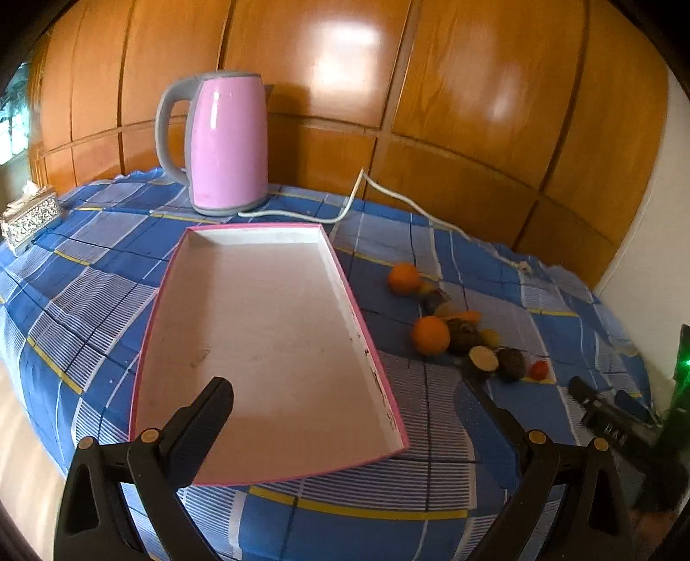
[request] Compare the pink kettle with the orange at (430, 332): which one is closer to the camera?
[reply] orange
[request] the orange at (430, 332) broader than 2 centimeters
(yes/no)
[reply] yes
